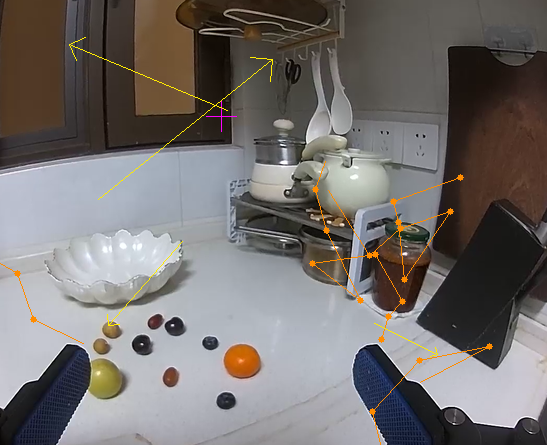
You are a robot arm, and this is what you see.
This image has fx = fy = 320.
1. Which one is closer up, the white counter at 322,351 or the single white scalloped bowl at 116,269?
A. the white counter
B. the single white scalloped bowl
A
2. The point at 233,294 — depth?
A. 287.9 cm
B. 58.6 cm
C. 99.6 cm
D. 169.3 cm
B
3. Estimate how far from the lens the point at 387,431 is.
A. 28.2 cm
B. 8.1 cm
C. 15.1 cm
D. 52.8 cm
B
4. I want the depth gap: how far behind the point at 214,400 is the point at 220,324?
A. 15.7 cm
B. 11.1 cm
A
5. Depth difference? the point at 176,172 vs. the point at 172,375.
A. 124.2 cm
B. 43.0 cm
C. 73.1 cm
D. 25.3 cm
B
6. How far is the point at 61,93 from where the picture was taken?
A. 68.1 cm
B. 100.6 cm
A
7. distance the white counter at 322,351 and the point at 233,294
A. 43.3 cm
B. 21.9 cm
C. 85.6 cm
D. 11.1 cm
B
